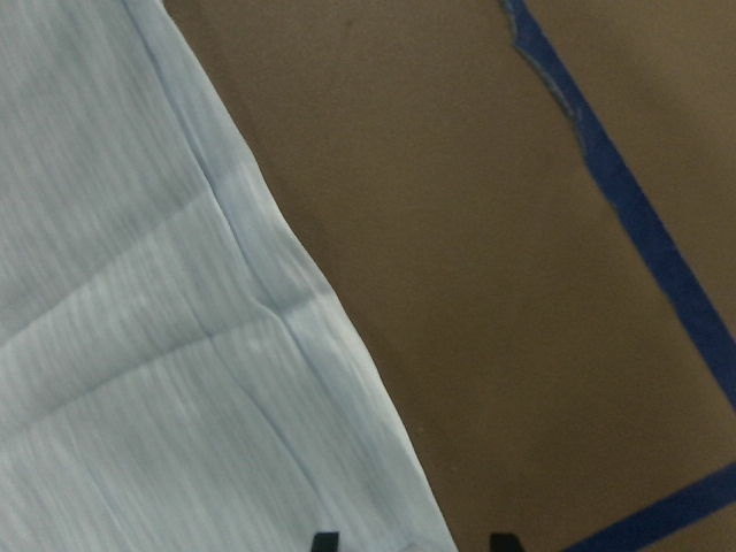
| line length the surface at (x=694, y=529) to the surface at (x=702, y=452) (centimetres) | 2 |
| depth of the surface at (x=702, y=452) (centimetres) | 15 |
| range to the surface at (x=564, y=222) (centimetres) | 16 |
